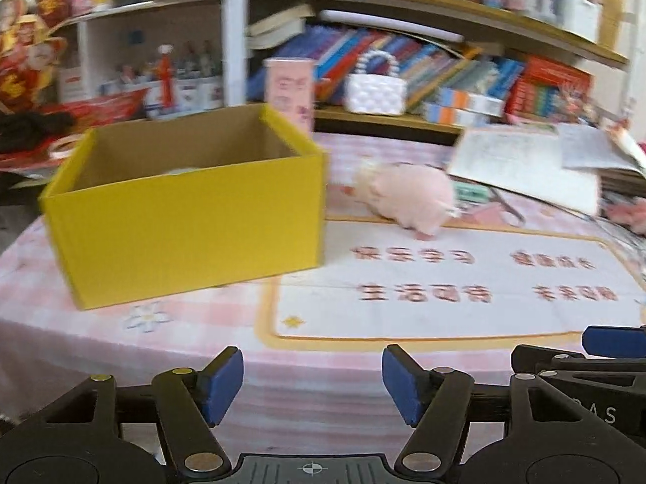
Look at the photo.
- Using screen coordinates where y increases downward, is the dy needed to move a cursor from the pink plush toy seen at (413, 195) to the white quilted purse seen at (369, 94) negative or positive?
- Negative
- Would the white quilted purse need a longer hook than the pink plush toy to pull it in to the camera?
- Yes
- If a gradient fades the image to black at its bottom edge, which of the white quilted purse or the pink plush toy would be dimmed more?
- The pink plush toy
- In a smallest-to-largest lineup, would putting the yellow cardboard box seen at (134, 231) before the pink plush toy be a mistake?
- Yes
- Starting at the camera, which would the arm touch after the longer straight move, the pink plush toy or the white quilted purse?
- The white quilted purse
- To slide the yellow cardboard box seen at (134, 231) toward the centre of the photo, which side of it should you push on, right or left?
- Left
